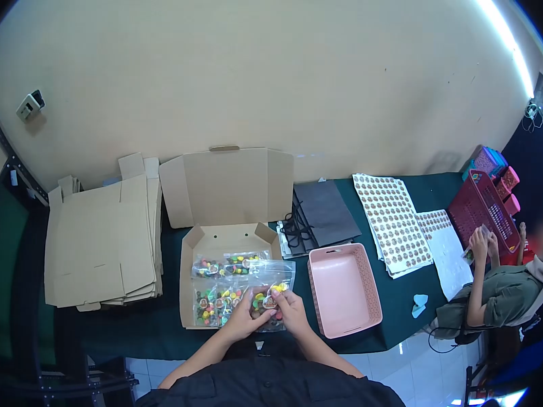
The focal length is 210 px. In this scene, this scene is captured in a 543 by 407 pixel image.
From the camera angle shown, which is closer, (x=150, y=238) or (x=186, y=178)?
(x=150, y=238)

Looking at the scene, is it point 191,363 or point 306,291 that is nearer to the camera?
point 191,363

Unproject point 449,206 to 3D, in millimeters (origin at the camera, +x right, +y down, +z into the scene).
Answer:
(1259, 17, 1064)

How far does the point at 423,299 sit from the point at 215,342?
83.1cm

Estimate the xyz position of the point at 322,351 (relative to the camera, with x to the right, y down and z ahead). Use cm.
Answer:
(11.3, 31.6, 35.6)

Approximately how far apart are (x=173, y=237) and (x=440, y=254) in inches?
50.00

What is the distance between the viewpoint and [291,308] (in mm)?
389

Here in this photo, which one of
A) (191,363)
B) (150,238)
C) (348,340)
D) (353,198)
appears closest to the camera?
(191,363)

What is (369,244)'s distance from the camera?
0.79 meters

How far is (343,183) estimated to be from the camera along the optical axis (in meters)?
0.97

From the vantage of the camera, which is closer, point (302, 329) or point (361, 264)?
point (302, 329)

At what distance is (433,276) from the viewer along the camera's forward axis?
2.354 feet

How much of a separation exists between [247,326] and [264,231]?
43.0 centimetres

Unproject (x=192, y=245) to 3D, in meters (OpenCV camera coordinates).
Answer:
(-0.300, 0.158, 0.740)

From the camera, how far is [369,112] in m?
0.76

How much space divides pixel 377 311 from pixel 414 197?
741 millimetres

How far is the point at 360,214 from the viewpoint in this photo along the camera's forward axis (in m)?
0.87

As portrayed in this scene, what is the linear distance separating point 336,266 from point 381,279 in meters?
0.20

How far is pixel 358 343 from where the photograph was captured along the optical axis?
54.6 centimetres

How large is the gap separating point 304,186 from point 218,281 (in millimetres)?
532

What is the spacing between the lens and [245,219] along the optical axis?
82.1 cm

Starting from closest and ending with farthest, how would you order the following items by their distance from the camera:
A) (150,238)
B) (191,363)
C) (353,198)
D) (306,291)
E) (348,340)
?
(191,363), (150,238), (348,340), (306,291), (353,198)

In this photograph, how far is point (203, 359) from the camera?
1.077ft
